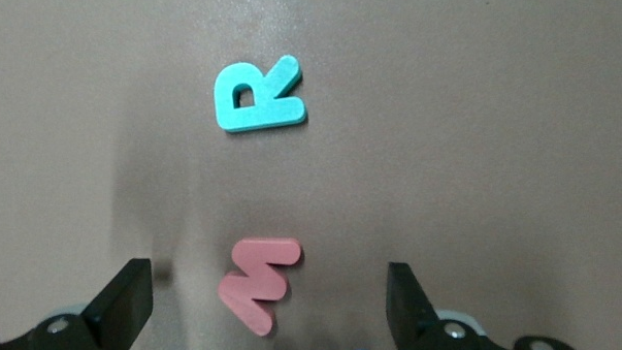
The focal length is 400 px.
### Side offset from my fingertips to the small red foam letter at (242, 292) in millimetres?
Left: 9 mm.

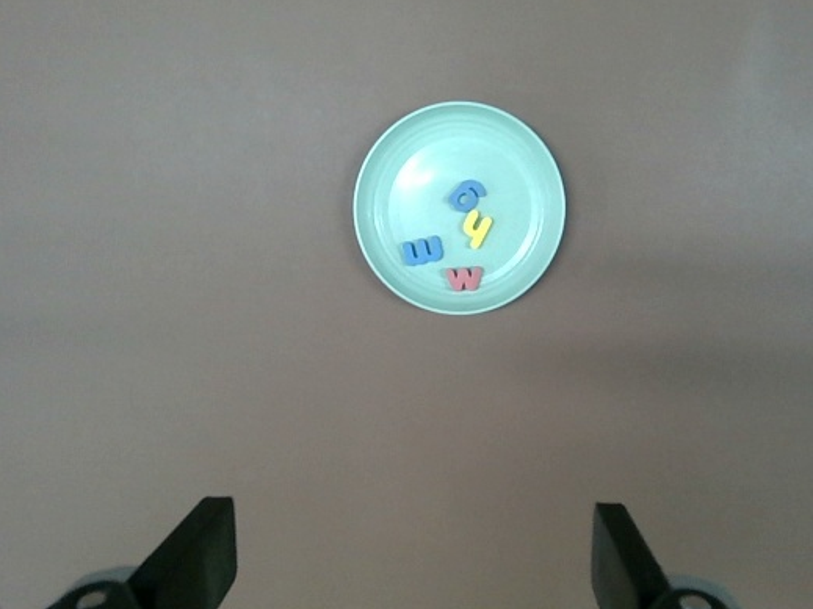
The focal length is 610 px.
### Side offset from my fingertips to the plate at (458, 205) in millimetres?
Right: 13 mm.

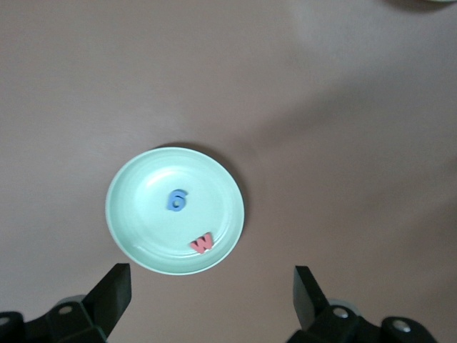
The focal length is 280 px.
### Side offset from my fingertips to the small red foam letter at (203, 243)?
(A) left: 32 mm (B) right: 32 mm
A

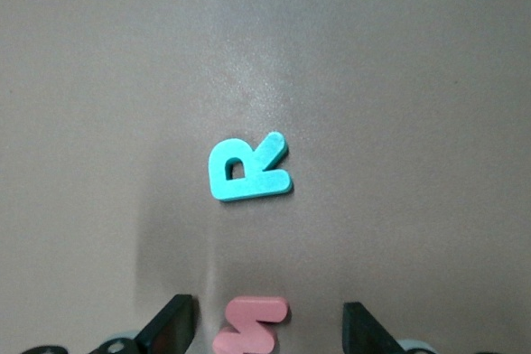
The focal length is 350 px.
### Side offset from my fingertips to the small red foam letter at (237, 344) in millimetres?
Left: 12 mm.

